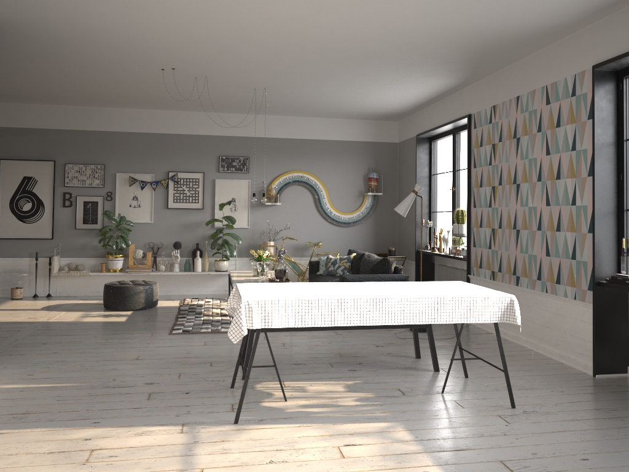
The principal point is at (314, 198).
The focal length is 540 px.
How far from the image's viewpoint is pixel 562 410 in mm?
3732

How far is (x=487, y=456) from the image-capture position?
300 cm

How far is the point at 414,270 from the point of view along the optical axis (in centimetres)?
871

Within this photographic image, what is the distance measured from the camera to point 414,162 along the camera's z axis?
8.82 metres

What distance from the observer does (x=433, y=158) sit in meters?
8.60

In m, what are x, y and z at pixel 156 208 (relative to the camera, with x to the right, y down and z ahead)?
(-2.57, 0.16, 8.82)

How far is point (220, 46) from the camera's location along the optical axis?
5.46 m

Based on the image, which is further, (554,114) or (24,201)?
(24,201)

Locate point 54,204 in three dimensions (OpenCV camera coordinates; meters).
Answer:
(-4.08, 0.09, 8.53)

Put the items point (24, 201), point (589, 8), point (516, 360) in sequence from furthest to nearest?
1. point (24, 201)
2. point (516, 360)
3. point (589, 8)

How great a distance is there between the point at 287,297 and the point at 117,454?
1290 mm

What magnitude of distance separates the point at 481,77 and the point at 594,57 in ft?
6.35

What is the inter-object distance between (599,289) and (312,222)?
5325mm

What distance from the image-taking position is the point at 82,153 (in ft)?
28.3

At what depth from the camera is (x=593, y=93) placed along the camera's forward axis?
181 inches

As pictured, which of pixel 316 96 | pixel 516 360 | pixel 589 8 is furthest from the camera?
pixel 316 96

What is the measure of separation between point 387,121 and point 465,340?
187 inches

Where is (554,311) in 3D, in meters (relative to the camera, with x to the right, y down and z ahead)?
(2.26, 1.06, 5.13)

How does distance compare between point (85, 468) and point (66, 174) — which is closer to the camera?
point (85, 468)

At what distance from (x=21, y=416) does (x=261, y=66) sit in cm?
416

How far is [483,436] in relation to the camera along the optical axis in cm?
326

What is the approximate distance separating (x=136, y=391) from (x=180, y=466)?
134 cm

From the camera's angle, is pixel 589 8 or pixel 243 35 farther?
pixel 243 35
